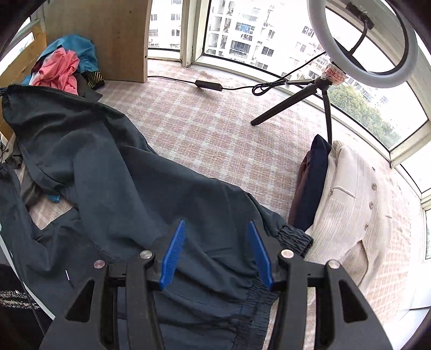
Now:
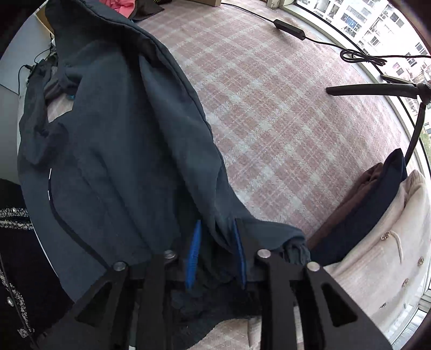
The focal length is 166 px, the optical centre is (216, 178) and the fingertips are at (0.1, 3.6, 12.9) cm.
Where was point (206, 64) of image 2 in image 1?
[164, 143]
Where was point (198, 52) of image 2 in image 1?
[153, 134]
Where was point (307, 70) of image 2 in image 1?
[233, 116]
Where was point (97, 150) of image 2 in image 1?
[118, 236]
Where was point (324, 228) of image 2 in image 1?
[292, 210]
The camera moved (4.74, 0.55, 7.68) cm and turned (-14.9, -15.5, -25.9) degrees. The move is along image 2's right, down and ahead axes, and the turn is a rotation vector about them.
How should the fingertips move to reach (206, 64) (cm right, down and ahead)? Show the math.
In image 1: (164, 143)
Lens distortion: large, but it mostly cancels out here
With the camera's turn undone = (164, 143) rotated by (14.9, 15.5, 25.9) degrees = (238, 86)
Disparity in x = 238 - 206 = 32 px
Pixels from centre = 238 - 216 = 22 px
Depth = (focal length * move right - pixels from centre * move ahead) / disparity = (166 * 4.74 - 22 * 7.68) / 32 = (786.84 - 168.96) / 32 = 617.88 / 32 = 19.3 cm
Right of the camera: about -1.4 cm
Down from the camera: about -16.0 cm
Offset = (right, down, depth) - fingertips = (-1.4, -16.0, 19.3) - (0.1, 3.6, 12.9) = (-1.5, -19.6, 6.4) cm
Between the fingers? no
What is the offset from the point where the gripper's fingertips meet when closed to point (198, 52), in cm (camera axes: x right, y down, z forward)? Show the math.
In image 1: (153, 134)
Lens distortion: large, but it mostly cancels out here
With the camera's turn undone = (153, 134) rotated by (14.9, 15.5, 25.9) degrees = (232, 72)
Disparity in x = 232 - 198 = 34 px
Pixels from centre = 232 - 216 = 16 px
Depth = (focal length * move right - pixels from centre * move ahead) / disparity = (166 * 4.74 - 16 * 7.68) / 34 = (786.84 - 122.88) / 34 = 663.96 / 34 = 19.5 cm
Right of the camera: about -2.6 cm
Down from the camera: about -18.9 cm
Offset = (right, down, depth) - fingertips = (-2.6, -18.9, 19.5) - (0.1, 3.6, 12.9) = (-2.7, -22.5, 6.6) cm
Between the fingers? no
